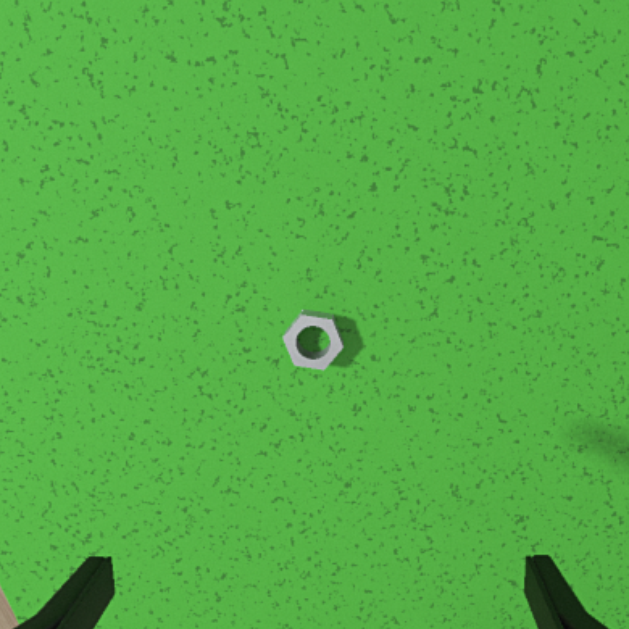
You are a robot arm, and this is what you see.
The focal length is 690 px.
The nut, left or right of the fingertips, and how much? 1.6 centimetres to the left
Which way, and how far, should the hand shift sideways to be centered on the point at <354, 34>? 0.5 centimetres to the right
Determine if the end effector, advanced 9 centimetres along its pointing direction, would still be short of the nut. yes
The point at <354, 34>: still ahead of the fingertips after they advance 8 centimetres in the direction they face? yes
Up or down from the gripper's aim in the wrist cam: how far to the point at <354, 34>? 14.8 centimetres up
